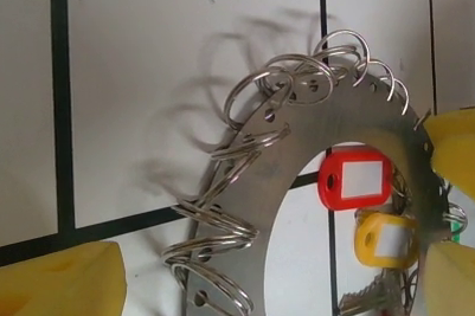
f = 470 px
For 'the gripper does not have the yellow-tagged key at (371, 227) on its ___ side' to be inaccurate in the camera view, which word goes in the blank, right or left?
Right

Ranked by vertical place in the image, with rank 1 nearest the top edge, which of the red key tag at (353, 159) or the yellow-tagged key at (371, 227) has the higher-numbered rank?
The yellow-tagged key

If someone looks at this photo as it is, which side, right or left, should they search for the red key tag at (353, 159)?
Right

